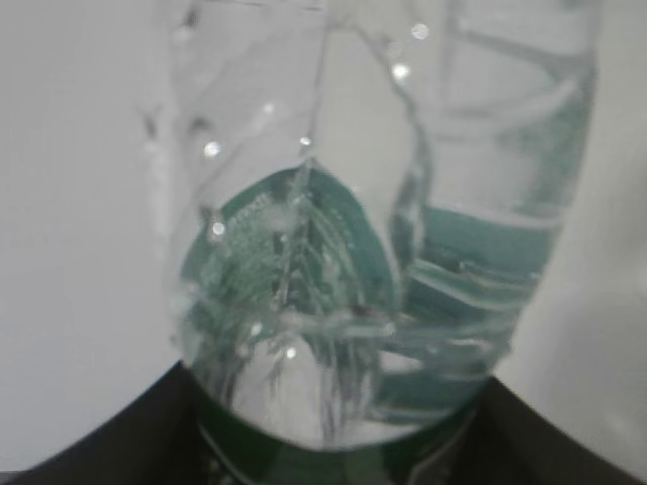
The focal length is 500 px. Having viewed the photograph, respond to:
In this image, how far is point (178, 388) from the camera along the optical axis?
9.0 cm

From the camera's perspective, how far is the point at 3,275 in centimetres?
31.8

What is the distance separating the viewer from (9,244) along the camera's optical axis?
0.315 meters

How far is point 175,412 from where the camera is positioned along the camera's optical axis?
8.2cm

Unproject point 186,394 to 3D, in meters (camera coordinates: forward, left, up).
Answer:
(0.088, 0.024, -0.030)

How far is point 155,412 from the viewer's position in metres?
0.082

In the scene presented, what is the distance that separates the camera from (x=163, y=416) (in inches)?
3.19

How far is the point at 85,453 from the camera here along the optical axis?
71 mm

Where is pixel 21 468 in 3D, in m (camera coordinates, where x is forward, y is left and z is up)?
(0.346, 0.209, -0.168)

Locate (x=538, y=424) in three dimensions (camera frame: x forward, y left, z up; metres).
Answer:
(0.082, -0.035, -0.032)

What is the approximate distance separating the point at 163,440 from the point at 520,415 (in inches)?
2.27

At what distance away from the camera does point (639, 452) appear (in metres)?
0.146

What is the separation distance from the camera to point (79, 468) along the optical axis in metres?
0.067
